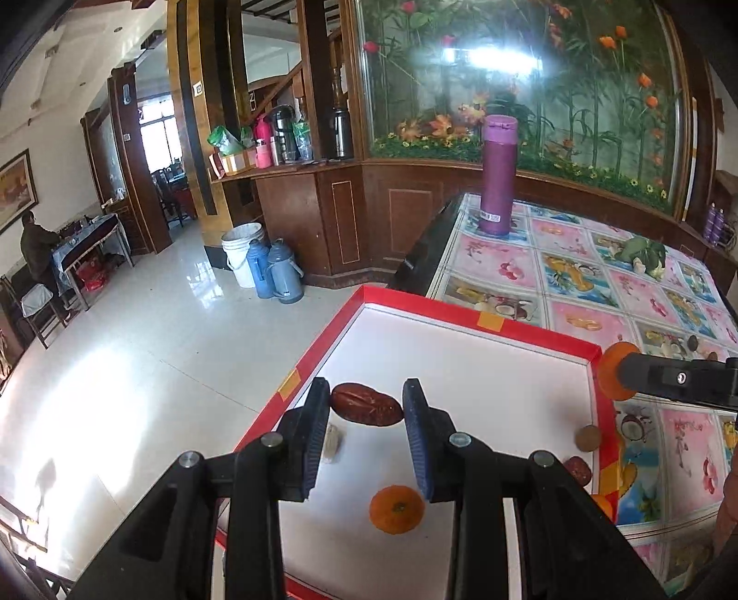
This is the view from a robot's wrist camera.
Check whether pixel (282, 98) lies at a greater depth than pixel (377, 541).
yes
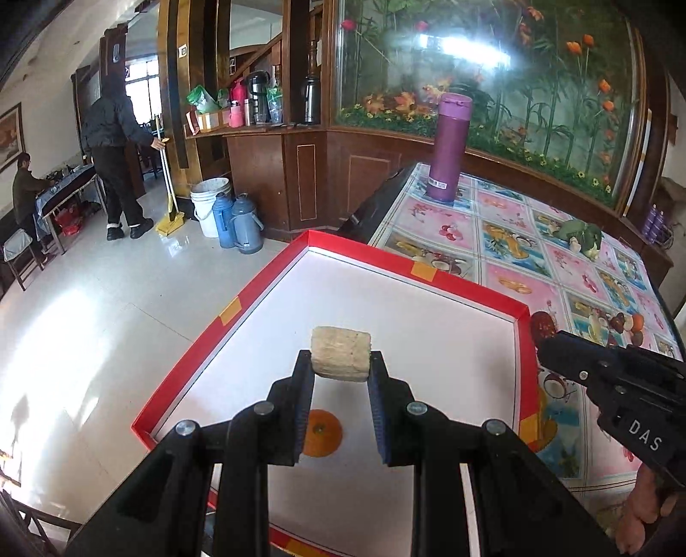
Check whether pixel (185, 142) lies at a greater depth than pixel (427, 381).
yes
